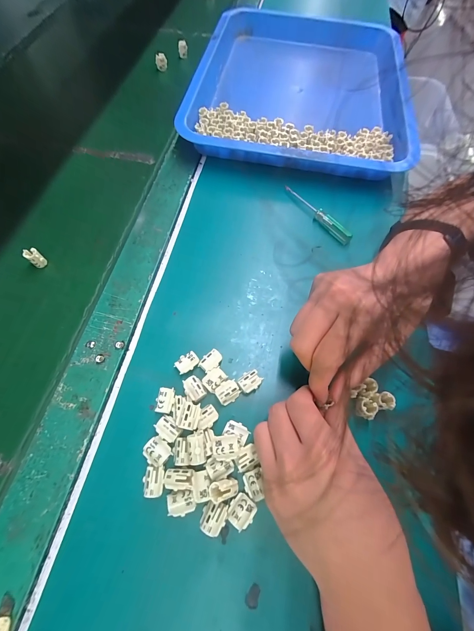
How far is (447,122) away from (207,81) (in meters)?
0.988

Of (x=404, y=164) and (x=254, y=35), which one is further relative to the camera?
(x=254, y=35)

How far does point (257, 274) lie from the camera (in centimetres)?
31.8

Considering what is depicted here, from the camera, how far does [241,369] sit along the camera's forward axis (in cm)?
27.0

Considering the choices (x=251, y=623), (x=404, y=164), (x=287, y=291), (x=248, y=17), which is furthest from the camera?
(x=248, y=17)

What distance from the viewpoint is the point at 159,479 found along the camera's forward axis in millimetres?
217

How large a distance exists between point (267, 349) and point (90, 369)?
177 millimetres

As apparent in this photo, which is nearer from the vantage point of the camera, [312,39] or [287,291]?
[287,291]

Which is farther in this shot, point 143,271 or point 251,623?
point 143,271

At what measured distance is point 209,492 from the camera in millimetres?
210

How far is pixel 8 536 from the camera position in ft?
0.673

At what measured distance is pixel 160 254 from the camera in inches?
12.75

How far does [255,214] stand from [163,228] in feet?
0.403

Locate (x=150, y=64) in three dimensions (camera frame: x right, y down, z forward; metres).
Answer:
(-0.158, -0.461, 0.489)

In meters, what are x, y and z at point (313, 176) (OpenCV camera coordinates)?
(0.110, -0.201, 0.387)

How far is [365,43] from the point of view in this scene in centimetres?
51.2

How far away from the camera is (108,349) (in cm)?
27.1

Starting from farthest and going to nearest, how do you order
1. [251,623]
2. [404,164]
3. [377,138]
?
[377,138], [404,164], [251,623]

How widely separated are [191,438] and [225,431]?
0.100ft

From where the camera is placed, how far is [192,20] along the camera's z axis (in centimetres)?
66.1

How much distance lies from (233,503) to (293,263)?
0.834ft

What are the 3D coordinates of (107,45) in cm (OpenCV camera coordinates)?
(-29.6, -61.9, 61.2)

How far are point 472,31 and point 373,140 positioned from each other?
1.555 metres
